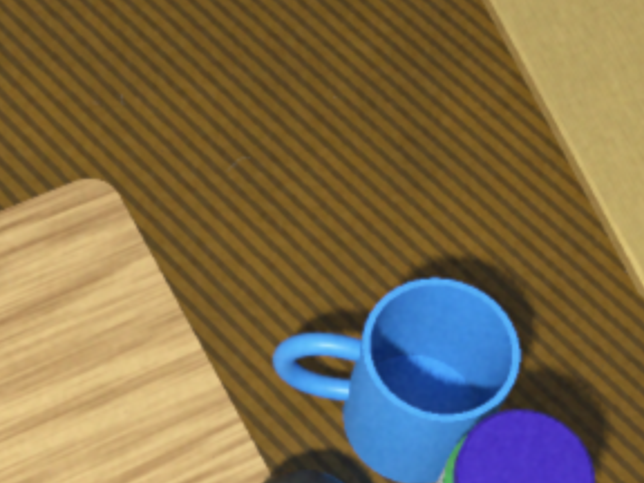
Range to the surface at <184, 211>? [cm] No need to be exact. 75 cm
60 cm: is the mug seen at <423, 365> farther than that from the camera? yes
Estimate depth: the surface at <589, 52>. [cm] No need to be exact. 81 cm
Of the surface at <607, 356> and the surface at <481, 441>, which lies nearer to the camera? the surface at <481, 441>
Are the camera and the surface at <622, 36> separated by more than 200 cm? no
Need depth of the surface at <115, 300> from the camera. [cm] No need to be exact. 72 cm
Along the viewing direction, how far away is the surface at <457, 383>? [cm] No need to be exact. 72 cm
